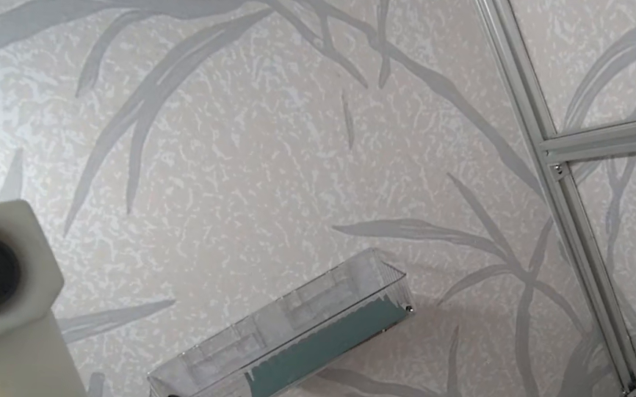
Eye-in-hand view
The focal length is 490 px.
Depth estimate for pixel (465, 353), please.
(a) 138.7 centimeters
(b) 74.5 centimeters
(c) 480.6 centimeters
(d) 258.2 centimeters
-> (b) 74.5 centimeters
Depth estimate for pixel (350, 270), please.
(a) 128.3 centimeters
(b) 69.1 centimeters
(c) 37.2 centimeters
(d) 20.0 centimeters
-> (b) 69.1 centimeters
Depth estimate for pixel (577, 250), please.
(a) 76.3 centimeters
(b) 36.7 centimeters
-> (a) 76.3 centimeters
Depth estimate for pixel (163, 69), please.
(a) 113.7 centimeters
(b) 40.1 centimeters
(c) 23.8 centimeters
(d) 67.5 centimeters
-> (d) 67.5 centimeters
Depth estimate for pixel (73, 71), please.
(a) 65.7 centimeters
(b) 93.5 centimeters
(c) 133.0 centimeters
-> (a) 65.7 centimeters
